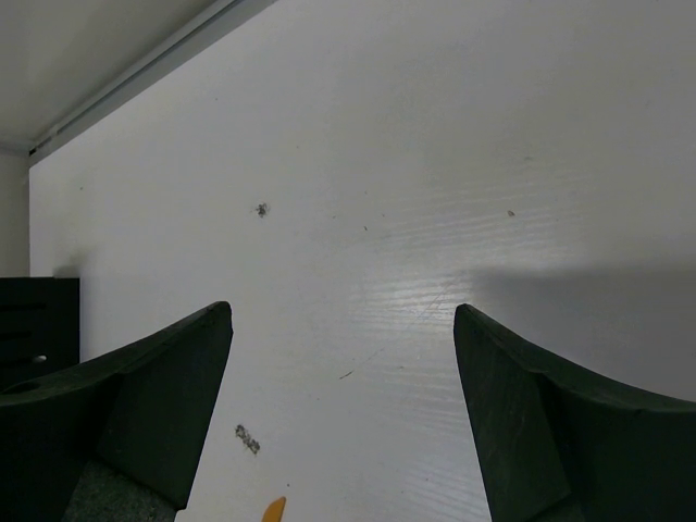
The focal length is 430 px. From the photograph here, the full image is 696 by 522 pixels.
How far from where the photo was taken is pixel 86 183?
0.517m

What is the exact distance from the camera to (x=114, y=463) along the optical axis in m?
0.079

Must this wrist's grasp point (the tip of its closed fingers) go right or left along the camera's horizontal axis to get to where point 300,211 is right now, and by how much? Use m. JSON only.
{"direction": "left", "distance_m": 0.031}

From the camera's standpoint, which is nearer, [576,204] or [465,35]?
[576,204]

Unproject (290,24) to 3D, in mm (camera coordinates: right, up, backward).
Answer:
(-45, 158, -287)

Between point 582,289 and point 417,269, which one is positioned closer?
point 582,289

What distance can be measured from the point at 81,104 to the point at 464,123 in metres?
0.556

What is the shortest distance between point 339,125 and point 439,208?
8.7cm

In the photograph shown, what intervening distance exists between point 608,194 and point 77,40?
50.0 cm

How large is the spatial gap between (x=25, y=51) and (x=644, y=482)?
1.971 ft

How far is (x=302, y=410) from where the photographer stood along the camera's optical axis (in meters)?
0.275

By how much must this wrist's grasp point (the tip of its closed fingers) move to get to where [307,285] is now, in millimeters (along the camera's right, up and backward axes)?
(-26, 1, -124)

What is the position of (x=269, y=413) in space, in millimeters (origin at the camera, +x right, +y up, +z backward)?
(-62, -108, -296)

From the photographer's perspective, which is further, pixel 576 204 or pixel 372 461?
pixel 372 461

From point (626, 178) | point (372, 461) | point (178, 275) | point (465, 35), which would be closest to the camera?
point (626, 178)

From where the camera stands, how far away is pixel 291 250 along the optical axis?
0.928ft

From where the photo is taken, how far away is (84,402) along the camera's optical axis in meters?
0.070

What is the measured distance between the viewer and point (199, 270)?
13.91 inches

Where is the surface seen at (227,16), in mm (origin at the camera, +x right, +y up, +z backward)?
(-105, 195, -341)

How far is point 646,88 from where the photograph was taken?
160 millimetres

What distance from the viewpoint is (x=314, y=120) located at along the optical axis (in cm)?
27.1

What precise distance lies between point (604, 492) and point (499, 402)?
3.9cm

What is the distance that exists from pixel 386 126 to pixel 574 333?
0.463ft

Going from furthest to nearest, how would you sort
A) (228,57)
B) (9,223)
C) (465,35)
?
(9,223) > (228,57) > (465,35)

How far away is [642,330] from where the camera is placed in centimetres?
16.0

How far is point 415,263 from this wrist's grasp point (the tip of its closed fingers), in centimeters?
8.4

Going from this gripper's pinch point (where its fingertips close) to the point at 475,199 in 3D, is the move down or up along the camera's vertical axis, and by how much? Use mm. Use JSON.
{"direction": "up", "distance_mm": 47}
